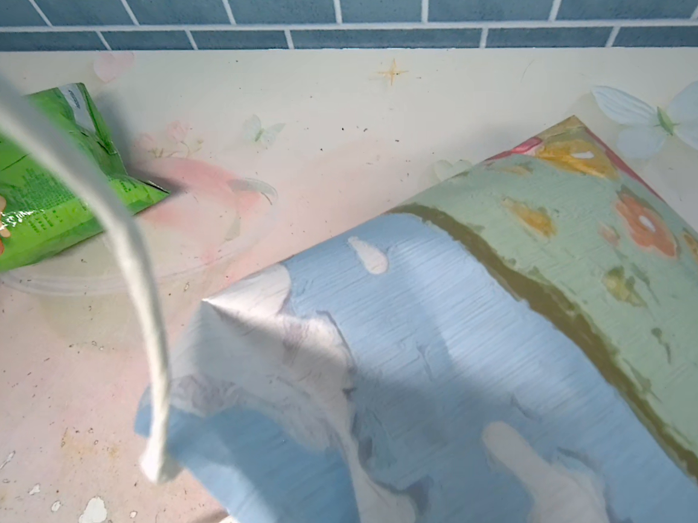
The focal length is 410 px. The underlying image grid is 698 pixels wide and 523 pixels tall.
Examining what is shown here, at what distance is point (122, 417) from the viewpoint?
31.2 cm

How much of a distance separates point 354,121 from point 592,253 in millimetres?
309

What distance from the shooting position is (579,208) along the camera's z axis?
0.179 m

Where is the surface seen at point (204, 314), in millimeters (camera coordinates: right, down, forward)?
(-41, 15, 116)

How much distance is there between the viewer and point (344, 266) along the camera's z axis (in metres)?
0.139

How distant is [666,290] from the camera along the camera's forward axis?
157 millimetres

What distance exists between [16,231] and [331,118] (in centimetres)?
28.8

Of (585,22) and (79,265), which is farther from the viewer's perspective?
(585,22)

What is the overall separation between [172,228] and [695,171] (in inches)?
18.14

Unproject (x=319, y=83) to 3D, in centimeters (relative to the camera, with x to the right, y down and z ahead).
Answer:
(-3.1, -17.3, 46.1)

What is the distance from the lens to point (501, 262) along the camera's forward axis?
0.505 ft

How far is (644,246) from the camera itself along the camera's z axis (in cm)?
17.2

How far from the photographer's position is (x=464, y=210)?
0.169m

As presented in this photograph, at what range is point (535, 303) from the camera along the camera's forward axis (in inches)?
5.72

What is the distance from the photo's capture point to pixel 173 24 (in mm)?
518

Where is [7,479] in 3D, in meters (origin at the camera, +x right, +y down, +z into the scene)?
(-0.265, 0.158, 0.299)

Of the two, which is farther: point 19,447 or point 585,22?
point 585,22

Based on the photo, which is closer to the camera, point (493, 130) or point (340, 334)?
point (340, 334)

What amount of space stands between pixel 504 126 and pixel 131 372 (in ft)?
1.284

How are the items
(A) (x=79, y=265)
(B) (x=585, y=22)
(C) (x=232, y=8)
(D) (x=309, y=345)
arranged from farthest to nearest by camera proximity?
(C) (x=232, y=8) → (B) (x=585, y=22) → (A) (x=79, y=265) → (D) (x=309, y=345)

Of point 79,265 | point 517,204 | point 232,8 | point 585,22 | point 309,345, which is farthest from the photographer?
point 232,8

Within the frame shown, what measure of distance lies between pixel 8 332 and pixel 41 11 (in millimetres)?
385

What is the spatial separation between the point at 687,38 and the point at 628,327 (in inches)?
17.07
